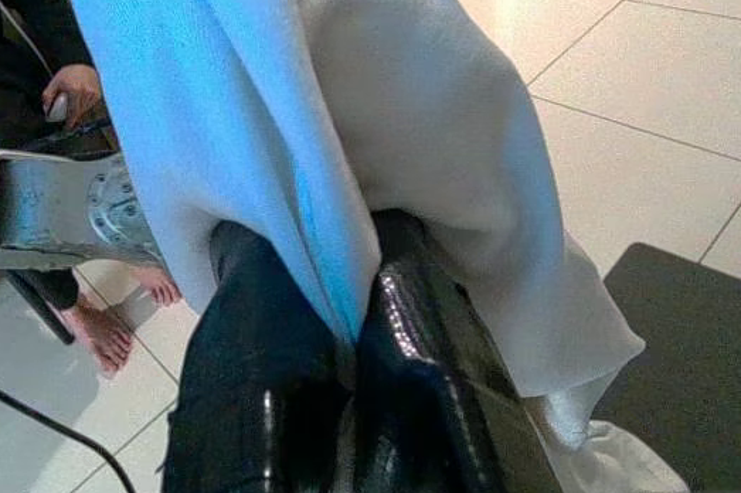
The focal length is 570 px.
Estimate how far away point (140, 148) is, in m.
0.082
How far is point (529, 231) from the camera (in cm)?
9.1
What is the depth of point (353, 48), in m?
0.074
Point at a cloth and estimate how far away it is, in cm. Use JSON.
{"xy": [299, 81], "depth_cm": 6.0}
